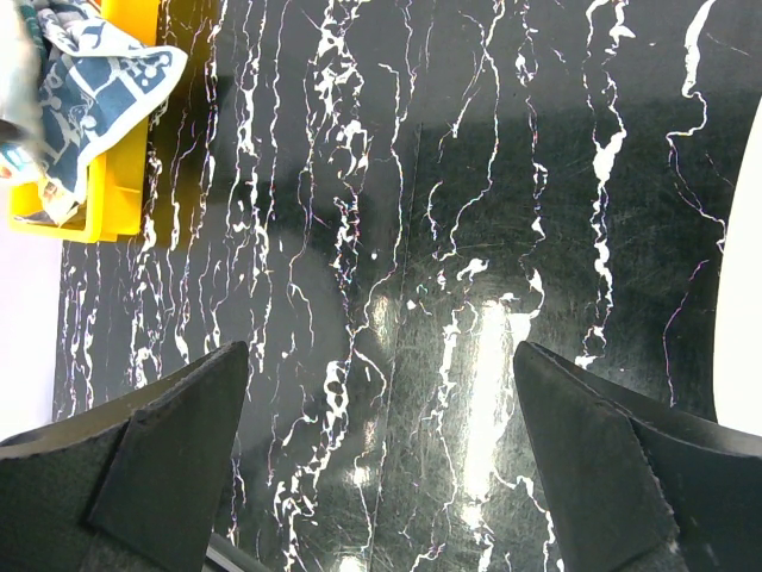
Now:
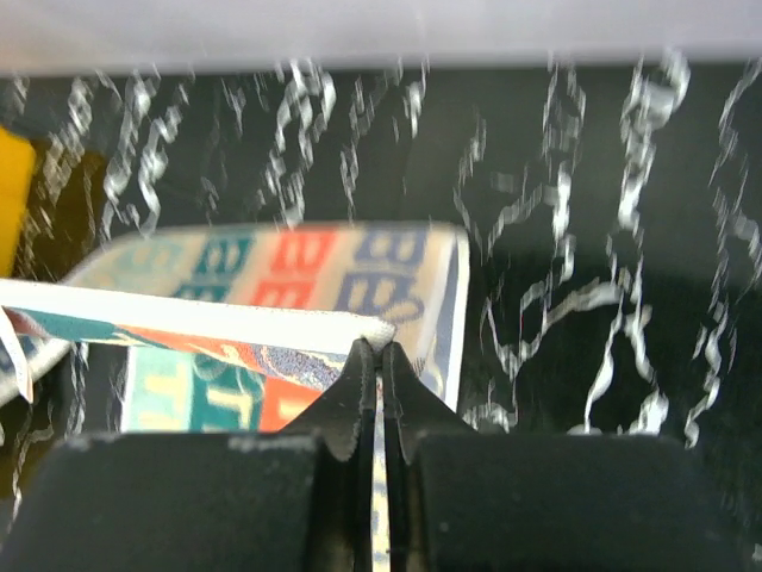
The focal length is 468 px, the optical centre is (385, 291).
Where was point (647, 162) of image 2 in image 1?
out of view
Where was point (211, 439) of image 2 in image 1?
on the gripper
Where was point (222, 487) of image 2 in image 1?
on the gripper
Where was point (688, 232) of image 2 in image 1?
out of view
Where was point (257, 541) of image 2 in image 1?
on the gripper
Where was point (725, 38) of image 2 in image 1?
out of view
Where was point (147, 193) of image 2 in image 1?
out of view
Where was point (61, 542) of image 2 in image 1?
on the gripper
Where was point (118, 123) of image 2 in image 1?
out of view
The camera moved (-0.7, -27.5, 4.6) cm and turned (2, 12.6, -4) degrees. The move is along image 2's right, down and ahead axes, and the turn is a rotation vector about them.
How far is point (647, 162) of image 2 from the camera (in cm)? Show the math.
In image 1: out of view, so can't triangulate
Depth by eye ≈ 24.0 cm
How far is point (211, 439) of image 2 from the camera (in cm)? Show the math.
In image 1: it moves with the camera, so can't triangulate
Depth by eye ≈ 3.4 cm
